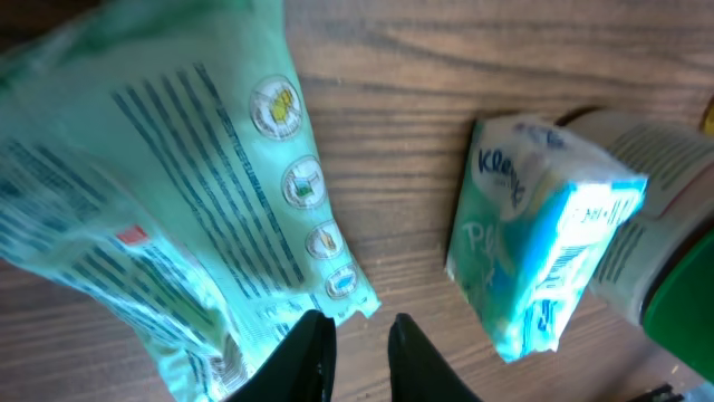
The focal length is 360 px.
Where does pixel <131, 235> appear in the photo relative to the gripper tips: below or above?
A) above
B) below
A) above
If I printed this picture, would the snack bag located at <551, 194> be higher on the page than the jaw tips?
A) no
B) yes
B) yes
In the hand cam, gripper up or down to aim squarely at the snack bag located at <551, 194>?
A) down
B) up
B) up
